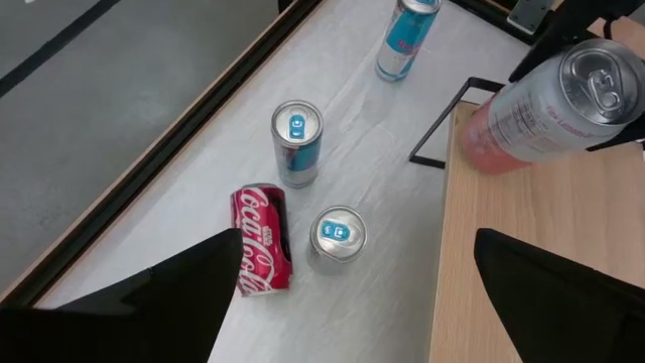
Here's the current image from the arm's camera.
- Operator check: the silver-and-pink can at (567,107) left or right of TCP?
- Right.
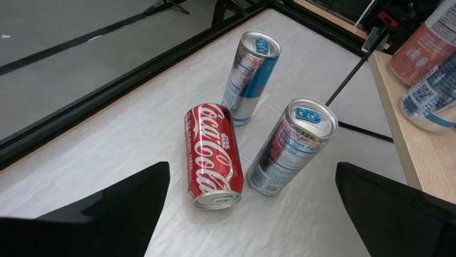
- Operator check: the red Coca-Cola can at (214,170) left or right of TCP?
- Left.
